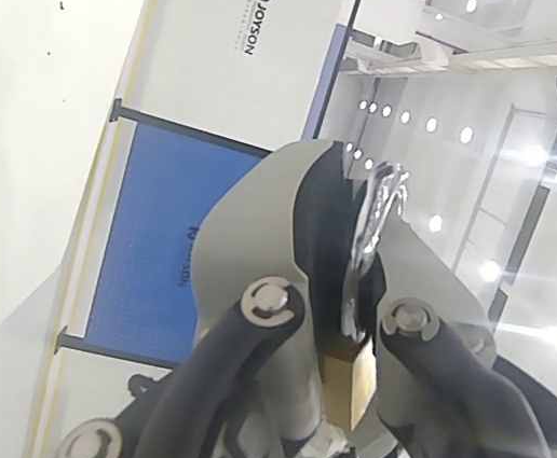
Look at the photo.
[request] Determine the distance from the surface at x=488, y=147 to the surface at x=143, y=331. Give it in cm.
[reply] 561
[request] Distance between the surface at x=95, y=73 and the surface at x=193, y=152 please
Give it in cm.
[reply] 270
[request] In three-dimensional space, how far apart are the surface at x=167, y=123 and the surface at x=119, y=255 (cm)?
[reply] 89
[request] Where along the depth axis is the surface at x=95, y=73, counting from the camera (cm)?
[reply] 56
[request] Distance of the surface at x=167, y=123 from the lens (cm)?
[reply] 317
